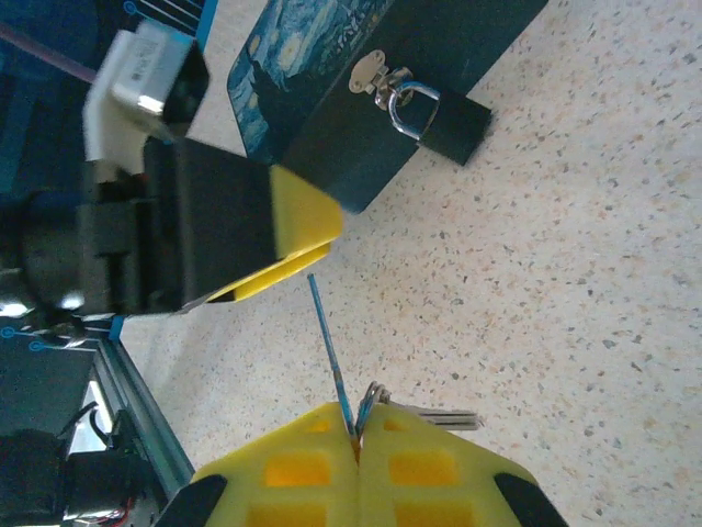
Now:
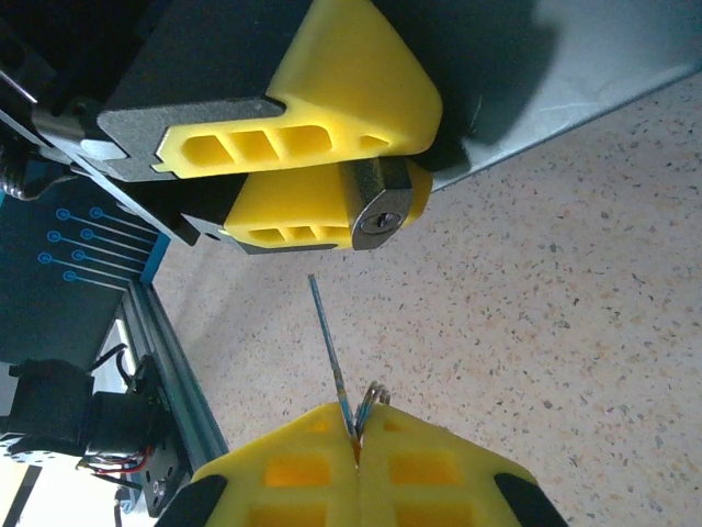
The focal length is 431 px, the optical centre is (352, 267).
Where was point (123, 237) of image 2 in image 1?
hidden
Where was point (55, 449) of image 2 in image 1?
[28, 522]
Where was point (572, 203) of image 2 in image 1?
[451, 193]
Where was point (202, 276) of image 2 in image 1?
[162, 322]
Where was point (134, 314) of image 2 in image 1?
[106, 372]
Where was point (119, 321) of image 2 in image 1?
[92, 381]
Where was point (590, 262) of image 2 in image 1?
[471, 242]
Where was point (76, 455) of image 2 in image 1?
[53, 523]
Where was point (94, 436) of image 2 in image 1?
[72, 499]
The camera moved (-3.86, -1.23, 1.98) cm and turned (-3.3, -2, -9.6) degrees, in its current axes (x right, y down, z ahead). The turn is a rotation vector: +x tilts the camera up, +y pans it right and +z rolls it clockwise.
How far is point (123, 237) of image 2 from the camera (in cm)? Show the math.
Same point in image 1: hidden, so can't triangulate
Estimated depth ≈ 68.4 cm
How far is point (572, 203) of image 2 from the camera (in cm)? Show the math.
Same point in image 1: (451, 193)
Lens distortion: small
Corrected for the turn = (451, 193) rotated by (3.3, 2, 9.6) degrees = (481, 186)
Shift in x = 481 − 572 = -91 px
Pixels from centre = 481 − 352 = 129 px
Depth = (focal length × move right − pixels from centre × move ahead) / shift = (431 × (-3.86) − 129 × 1.98) / (-91) = (-1663.66 − 255.42) / (-91) = -1919.08 / (-91) = 21.1 cm
